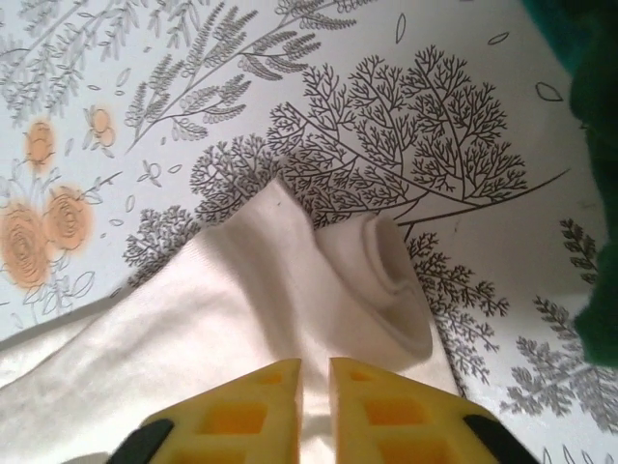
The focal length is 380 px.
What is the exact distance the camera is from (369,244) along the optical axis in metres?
0.107

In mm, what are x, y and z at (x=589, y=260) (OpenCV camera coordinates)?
(68, 7, 91)

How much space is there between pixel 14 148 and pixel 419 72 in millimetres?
197

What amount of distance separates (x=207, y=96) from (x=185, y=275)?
0.064 metres

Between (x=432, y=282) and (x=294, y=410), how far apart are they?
0.058 m

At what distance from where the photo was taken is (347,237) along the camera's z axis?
0.110 meters

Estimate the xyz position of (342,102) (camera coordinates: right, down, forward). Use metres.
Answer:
(0.009, -0.038, 0.113)

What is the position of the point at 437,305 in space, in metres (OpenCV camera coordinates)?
(0.036, 0.021, 0.108)

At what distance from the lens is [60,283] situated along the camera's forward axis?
184 mm

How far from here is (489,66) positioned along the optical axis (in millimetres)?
95

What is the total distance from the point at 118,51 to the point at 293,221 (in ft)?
0.339

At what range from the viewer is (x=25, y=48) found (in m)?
0.173

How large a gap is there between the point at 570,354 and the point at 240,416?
8.3 cm

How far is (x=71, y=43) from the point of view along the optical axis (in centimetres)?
15.9

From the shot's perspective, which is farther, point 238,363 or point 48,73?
point 48,73

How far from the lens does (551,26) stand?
0.086 meters

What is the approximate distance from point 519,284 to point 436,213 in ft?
0.092

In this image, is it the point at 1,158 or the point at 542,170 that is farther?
the point at 1,158

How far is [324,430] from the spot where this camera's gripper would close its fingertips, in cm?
4.3

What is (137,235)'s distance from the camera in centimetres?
15.7

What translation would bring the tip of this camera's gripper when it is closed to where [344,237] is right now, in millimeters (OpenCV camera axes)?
(8, -34, 17)

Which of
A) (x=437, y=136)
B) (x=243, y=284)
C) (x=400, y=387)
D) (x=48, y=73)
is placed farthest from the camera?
(x=48, y=73)

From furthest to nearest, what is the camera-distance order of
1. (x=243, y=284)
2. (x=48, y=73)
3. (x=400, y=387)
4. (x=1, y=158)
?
1. (x=1, y=158)
2. (x=48, y=73)
3. (x=243, y=284)
4. (x=400, y=387)

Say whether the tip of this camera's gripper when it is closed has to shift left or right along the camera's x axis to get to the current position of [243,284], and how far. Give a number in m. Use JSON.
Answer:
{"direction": "left", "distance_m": 0.023}

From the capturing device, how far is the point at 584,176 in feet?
0.294

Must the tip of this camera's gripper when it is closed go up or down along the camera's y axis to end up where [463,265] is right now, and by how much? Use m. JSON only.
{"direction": "up", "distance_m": 0.026}

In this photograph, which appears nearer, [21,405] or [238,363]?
[238,363]
